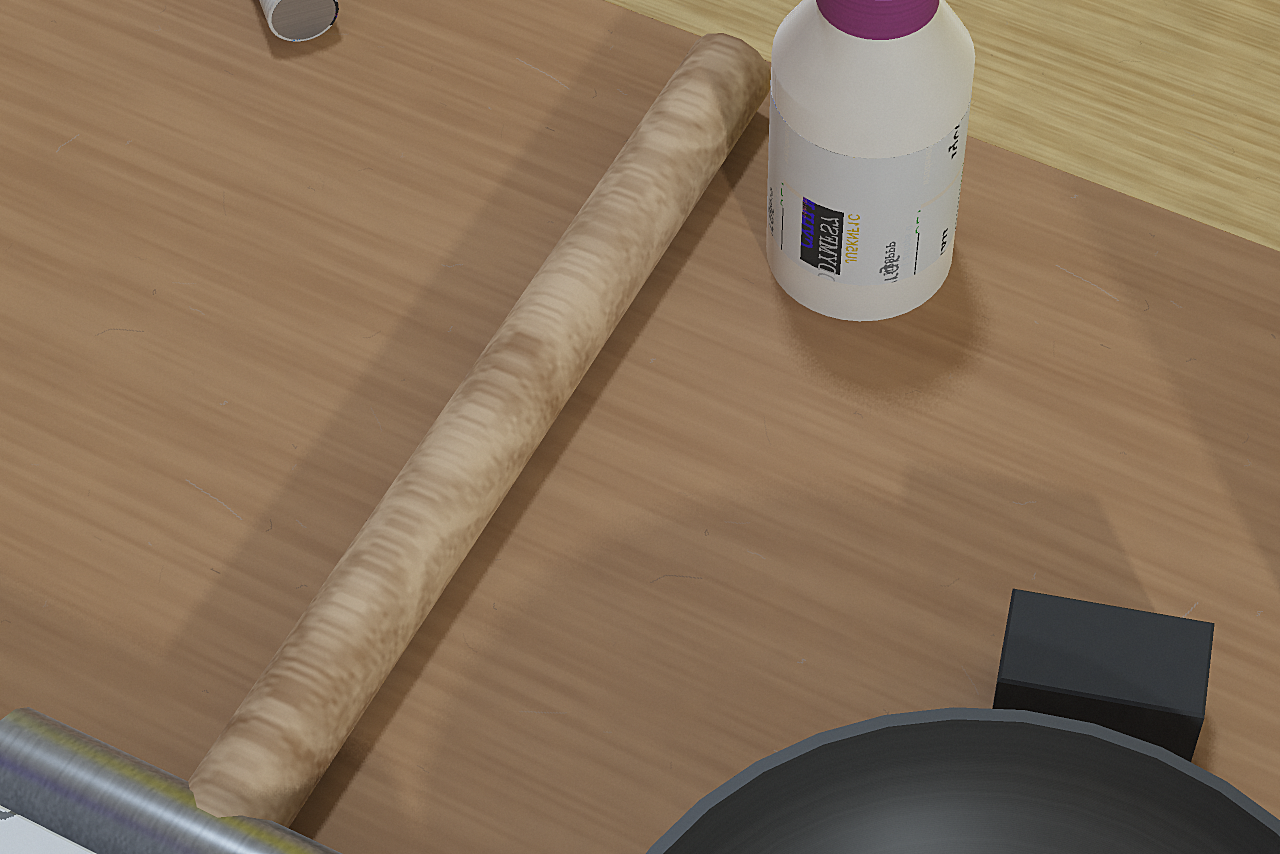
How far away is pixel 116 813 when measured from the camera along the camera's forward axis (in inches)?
22.76

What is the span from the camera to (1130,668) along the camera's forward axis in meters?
0.59

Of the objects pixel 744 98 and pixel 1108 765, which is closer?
pixel 1108 765

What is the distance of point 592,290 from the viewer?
0.67 metres

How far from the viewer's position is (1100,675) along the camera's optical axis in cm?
58.9

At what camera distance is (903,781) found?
572mm

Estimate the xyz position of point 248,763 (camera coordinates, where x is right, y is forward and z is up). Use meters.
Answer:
(-0.088, 0.585, -0.076)

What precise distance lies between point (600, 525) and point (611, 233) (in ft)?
0.26

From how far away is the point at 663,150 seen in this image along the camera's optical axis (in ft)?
2.27

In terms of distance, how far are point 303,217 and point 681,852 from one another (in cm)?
24.4

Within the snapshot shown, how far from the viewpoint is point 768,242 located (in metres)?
0.70

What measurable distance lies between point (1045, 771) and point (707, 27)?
4.422 ft

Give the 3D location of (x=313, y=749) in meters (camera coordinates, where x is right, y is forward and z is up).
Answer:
(-0.075, 0.594, -0.074)

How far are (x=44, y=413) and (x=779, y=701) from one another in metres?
0.21

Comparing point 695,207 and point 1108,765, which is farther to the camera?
point 695,207

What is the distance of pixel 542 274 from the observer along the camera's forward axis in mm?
671

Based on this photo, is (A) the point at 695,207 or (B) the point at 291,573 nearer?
(B) the point at 291,573

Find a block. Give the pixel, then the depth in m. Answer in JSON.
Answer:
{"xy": [1107, 667], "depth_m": 0.590}
